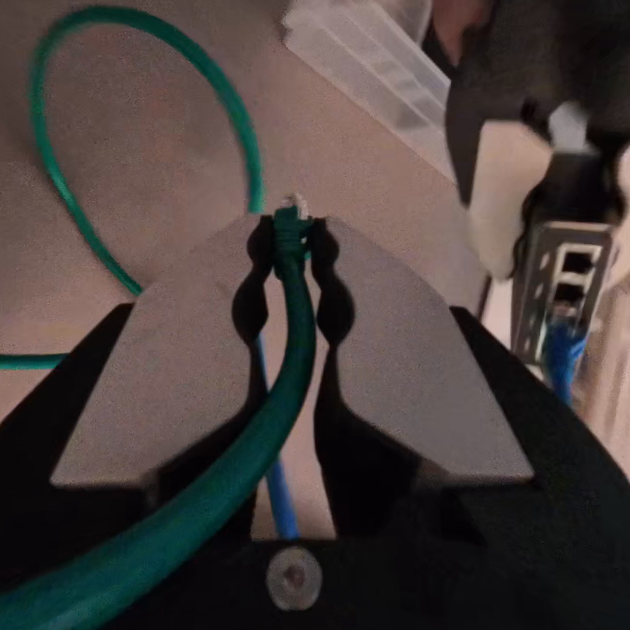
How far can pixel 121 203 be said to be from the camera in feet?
0.905

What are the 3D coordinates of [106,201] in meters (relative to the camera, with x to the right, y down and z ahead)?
(-0.126, -0.071, 0.270)

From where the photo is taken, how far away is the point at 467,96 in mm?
164

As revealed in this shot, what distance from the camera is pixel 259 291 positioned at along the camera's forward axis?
103 millimetres

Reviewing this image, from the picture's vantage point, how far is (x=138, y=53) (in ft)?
0.873

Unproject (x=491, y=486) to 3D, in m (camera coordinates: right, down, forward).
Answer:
(0.024, 0.022, 0.068)

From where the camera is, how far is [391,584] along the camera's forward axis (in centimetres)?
5.5

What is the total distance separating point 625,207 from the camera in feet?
0.602

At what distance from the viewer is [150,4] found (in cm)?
26.5

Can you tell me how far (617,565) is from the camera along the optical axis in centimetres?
6.1

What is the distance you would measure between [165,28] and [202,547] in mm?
265

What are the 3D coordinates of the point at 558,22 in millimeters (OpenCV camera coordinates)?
(76, -93, 138)

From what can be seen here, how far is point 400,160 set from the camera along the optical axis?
0.430 metres
